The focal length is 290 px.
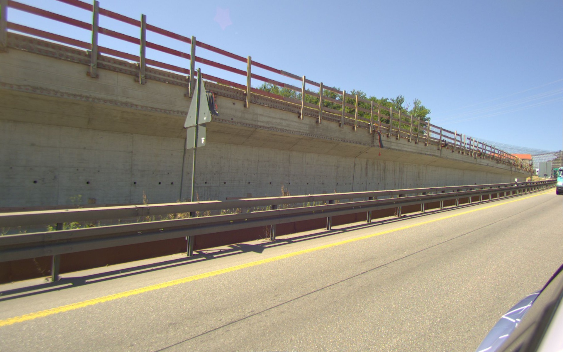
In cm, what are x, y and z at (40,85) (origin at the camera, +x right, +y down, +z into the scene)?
(-534, -188, 655)

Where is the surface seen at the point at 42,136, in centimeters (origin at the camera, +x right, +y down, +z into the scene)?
(-601, -89, 744)

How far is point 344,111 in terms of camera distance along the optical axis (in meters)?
13.6

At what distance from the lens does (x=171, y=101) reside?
8462 mm

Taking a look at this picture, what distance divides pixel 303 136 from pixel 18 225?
9.78 metres

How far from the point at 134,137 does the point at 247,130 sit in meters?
3.69

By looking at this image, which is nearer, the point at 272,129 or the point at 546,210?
the point at 272,129

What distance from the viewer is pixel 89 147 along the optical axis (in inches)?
319

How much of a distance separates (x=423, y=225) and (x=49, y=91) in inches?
402

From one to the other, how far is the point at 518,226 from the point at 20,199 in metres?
13.3

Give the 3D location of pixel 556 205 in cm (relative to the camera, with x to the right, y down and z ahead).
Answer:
(1395, 156, 1455)

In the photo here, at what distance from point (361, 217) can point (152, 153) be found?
23.7ft

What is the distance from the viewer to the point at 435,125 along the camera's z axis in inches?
819

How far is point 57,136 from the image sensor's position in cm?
763

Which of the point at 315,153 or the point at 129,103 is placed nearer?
the point at 129,103

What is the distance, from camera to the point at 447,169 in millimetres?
26036

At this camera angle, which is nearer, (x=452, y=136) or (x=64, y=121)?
(x=64, y=121)

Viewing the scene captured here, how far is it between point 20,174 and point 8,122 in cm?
122

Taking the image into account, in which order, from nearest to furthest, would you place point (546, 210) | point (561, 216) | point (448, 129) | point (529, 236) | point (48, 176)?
point (529, 236), point (48, 176), point (561, 216), point (546, 210), point (448, 129)

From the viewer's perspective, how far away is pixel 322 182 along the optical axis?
1456 cm

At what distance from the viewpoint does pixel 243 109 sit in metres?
10.1

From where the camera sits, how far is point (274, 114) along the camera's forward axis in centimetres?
1103

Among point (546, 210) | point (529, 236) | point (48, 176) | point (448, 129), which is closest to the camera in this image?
point (529, 236)
